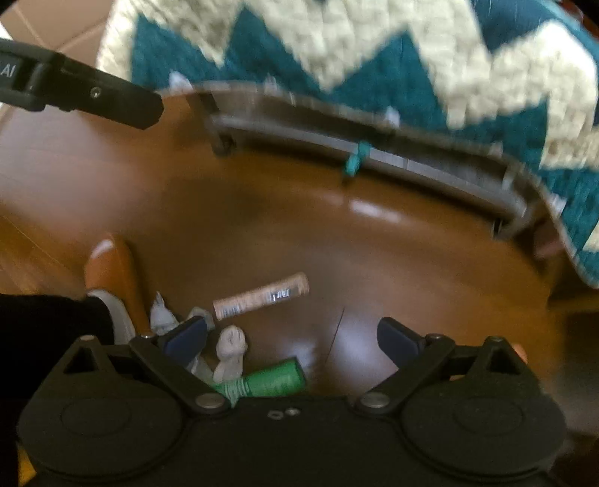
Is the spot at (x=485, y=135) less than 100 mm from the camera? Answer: no
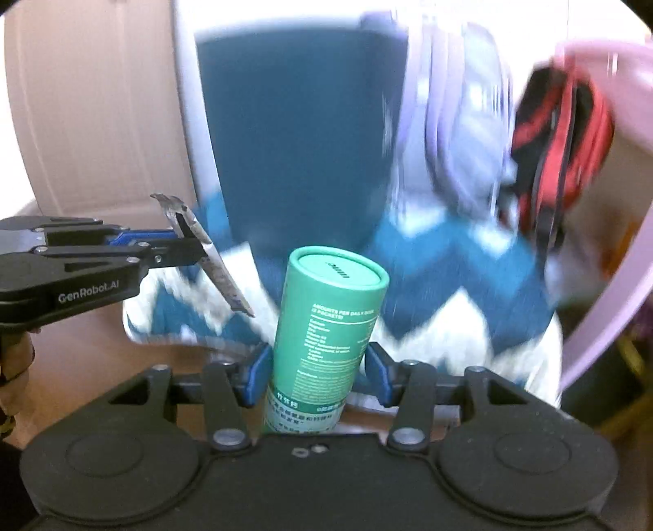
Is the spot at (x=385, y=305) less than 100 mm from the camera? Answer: no
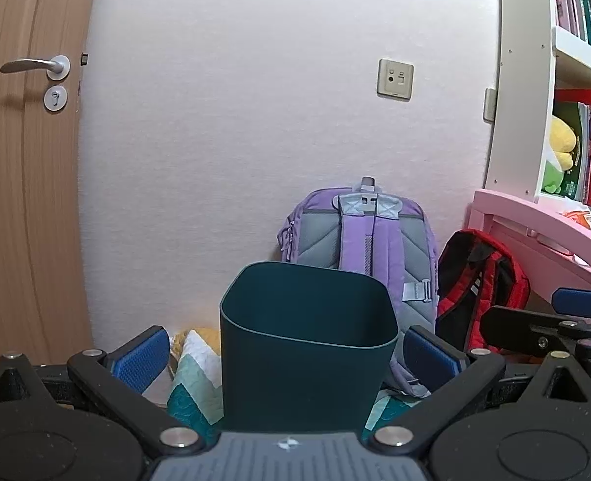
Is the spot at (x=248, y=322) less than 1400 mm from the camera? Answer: yes
